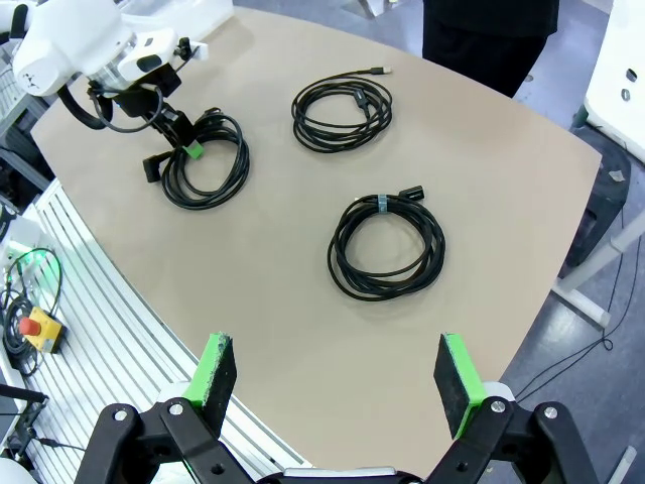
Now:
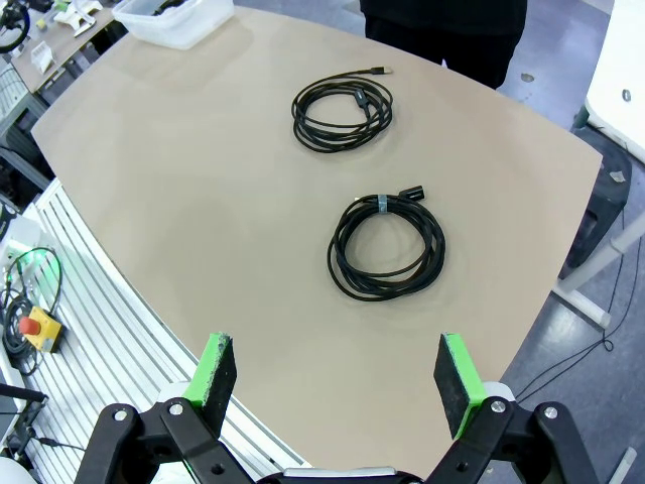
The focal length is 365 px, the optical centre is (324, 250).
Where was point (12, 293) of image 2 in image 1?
[12, 294]
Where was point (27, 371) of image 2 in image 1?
[28, 372]
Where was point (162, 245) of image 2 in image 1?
[162, 245]
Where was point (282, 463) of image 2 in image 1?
[283, 462]
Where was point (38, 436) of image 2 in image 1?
[39, 436]
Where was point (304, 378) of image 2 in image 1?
[305, 378]
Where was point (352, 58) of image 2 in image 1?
[351, 59]
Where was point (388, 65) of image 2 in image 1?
[387, 65]
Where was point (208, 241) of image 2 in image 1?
[208, 241]
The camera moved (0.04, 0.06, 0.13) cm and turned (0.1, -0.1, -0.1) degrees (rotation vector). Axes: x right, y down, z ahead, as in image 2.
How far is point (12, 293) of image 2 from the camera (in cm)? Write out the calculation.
Same point in image 1: (12, 294)
Lens distortion: too large to triangulate
Depth by eye ≈ 67.4 cm
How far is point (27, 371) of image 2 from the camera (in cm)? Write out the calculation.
Same point in image 1: (28, 372)
Lens distortion: too large to triangulate
Depth by eye ≈ 62.7 cm
